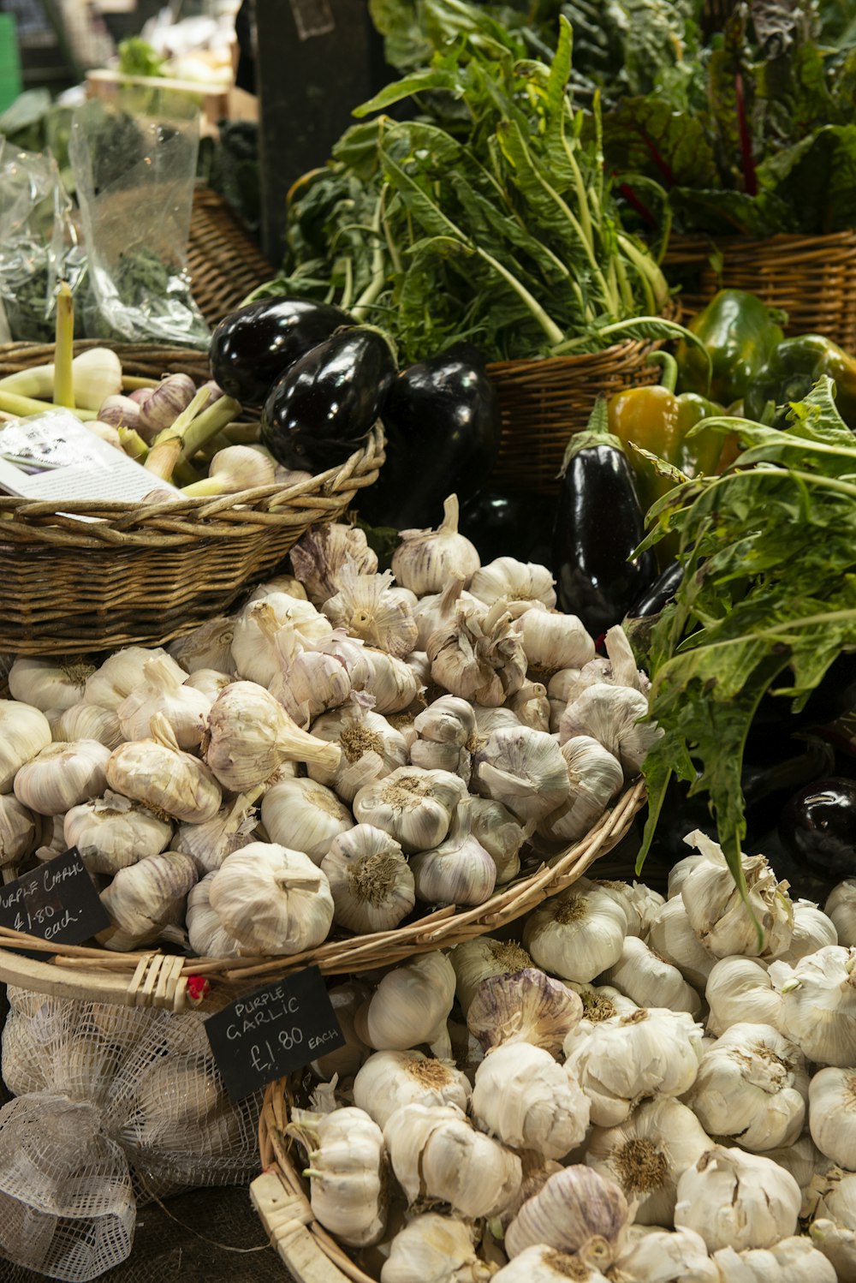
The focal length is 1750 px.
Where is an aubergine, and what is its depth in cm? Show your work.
Location: (435, 439)
Endpoints: (395, 528), (474, 349)
Apparent size = sqrt((474 - 395)^2 + (528 - 349)^2) = 196 px
Actual size ≈ 14.5 cm
Depth = focal length * actual size / apparent size = 1750 * 14.5 / 196 = 129.5 cm
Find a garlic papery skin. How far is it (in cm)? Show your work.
Location: (634, 1060)
Endpoints: (579, 1083), (701, 1032)
Apparent size = sqrt((701 - 579)^2 + (1083 - 1032)^2) = 132 px
Actual size ≈ 7.1 cm
Depth = focal length * actual size / apparent size = 1750 * 7.1 / 132 = 94.1 cm
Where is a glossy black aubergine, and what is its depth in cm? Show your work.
Location: (597, 531)
Endpoints: (597, 403), (600, 634)
Apparent size = sqrt((600 - 597)^2 + (634 - 403)^2) = 231 px
Actual size ≈ 16.6 cm
Depth = focal length * actual size / apparent size = 1750 * 16.6 / 231 = 125.8 cm
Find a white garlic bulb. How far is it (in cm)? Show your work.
Location: (737, 1200)
Endpoints: (678, 1190), (799, 1210)
Apparent size = sqrt((799 - 678)^2 + (1210 - 1190)^2) = 123 px
Actual size ≈ 6.3 cm
Depth = focal length * actual size / apparent size = 1750 * 6.3 / 123 = 89.6 cm
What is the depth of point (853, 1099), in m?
0.94
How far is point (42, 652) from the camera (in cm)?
110.3
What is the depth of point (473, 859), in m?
1.00
